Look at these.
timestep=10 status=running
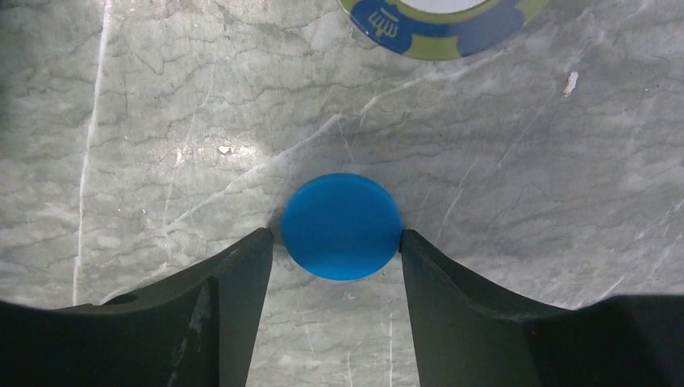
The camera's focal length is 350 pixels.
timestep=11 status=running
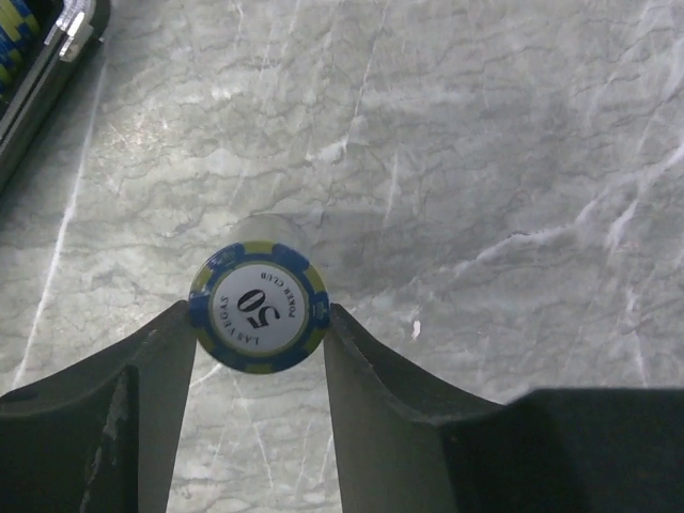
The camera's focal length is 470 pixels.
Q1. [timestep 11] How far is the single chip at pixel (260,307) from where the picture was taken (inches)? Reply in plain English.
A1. 5.1 inches, roughly.

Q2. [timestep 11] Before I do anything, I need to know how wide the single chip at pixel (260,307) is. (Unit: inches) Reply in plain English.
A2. Looks like 1.5 inches.

